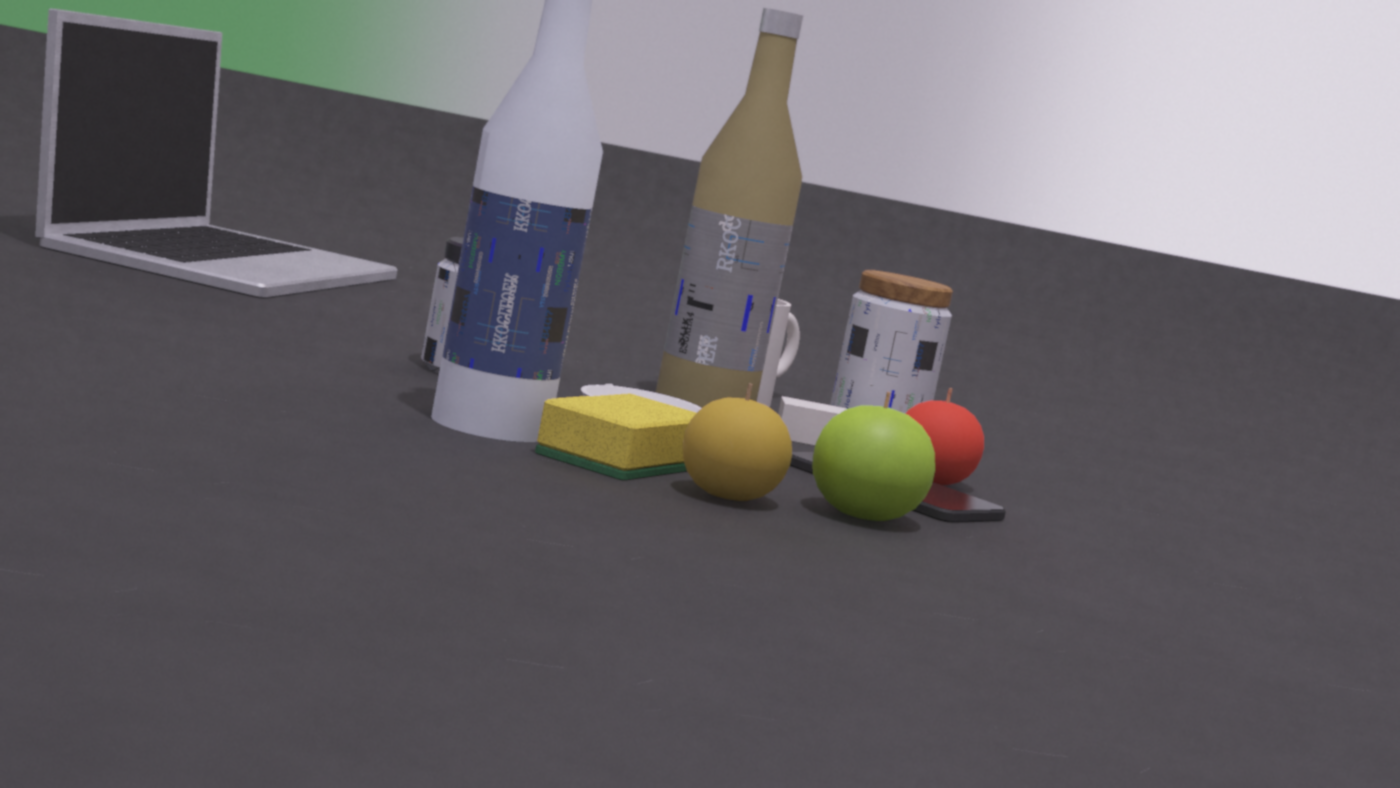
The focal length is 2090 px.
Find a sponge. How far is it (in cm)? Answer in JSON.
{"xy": [615, 435], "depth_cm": 125.0}
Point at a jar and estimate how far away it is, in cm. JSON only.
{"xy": [893, 342], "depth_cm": 154.7}
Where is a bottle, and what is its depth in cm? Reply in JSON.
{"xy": [738, 235], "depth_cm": 151.0}
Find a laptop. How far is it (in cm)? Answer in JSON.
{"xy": [154, 163], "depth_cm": 188.9}
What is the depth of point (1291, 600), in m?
1.29
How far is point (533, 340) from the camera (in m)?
1.30
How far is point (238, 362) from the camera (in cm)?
138.7
